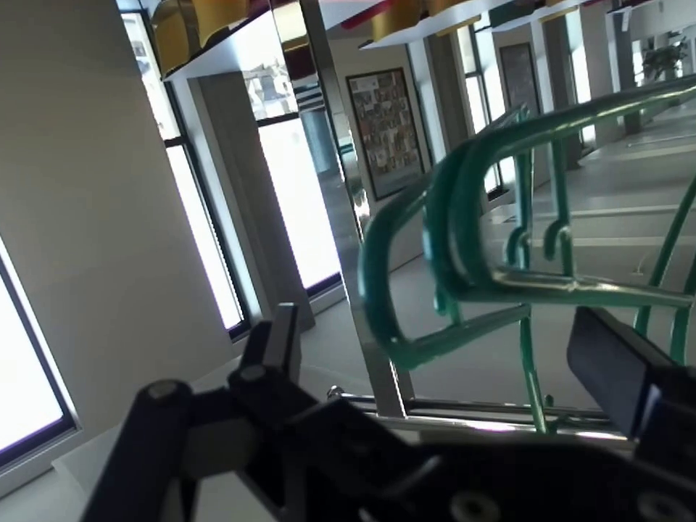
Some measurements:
Depth of pixel column 286, row 177 from the viewer? [metres] A rough figure will do. Just the number. Answer: 4.6
Pixel column 65, row 262 closer than 6 m to the lens? Return a boolean. Answer: True
From where this photo was taken, how far away is pixel column 50, row 102? [metres] A rough figure will do. Just the number. Answer: 2.9
Determine the distance from pixel column 82, row 182 to pixel column 78, row 289. [metres] A rough figure will do. Just the number. Answer: 0.7
